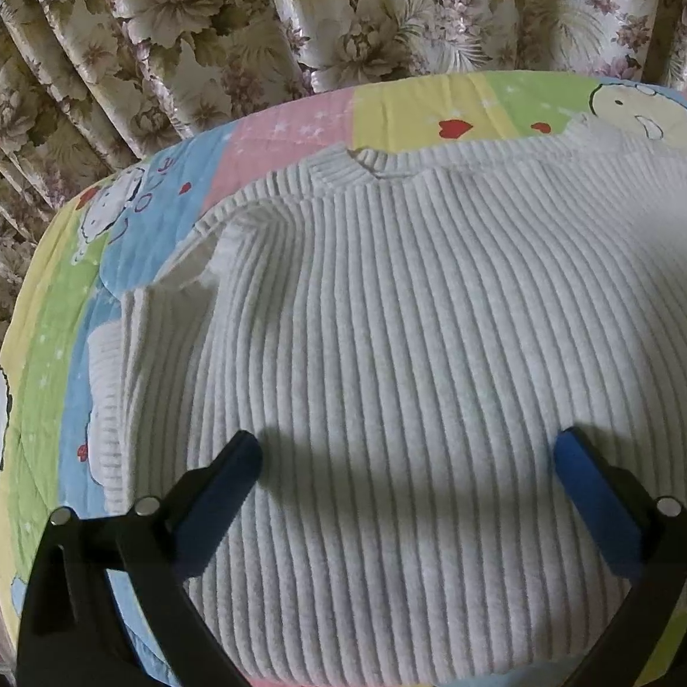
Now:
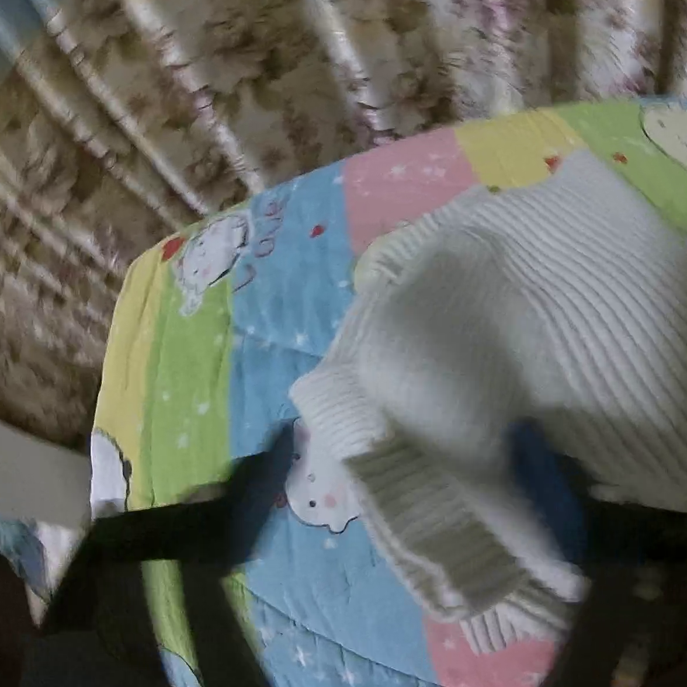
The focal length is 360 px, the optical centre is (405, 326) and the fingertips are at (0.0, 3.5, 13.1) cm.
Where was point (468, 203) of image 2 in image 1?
[315, 163]
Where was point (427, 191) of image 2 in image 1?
[294, 151]
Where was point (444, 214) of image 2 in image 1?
[286, 174]
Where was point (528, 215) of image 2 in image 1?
[373, 175]
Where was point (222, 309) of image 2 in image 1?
[96, 260]
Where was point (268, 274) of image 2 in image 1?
[135, 230]
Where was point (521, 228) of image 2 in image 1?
[350, 190]
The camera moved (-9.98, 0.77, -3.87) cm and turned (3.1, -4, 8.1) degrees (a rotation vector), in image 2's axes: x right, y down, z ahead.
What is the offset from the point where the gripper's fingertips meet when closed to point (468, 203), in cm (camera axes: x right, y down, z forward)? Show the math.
Same point in image 1: (315, 163)
Lens distortion: too large to triangulate
Depth ~ 24.9 cm
Right of the camera ~ 4.7 cm
Down from the camera ~ -9.0 cm
From the fingertips = (right, down, depth) - fingertips = (4.7, -9.0, 24.9) - (0.0, 3.5, 13.1) = (4.7, -12.5, 11.8) cm
If I closed now, would that point be between the fingertips? no
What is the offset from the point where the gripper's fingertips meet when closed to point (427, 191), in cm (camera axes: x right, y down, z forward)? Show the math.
Same point in image 1: (294, 151)
Lens distortion: too large to triangulate
Depth ~ 28.2 cm
Right of the camera ~ 1.9 cm
Down from the camera ~ -11.1 cm
From the fingertips = (right, down, depth) - fingertips = (1.9, -11.1, 28.2) - (0.0, 3.5, 13.1) = (1.9, -14.6, 15.1) cm
If I closed now, would that point be between the fingertips? no
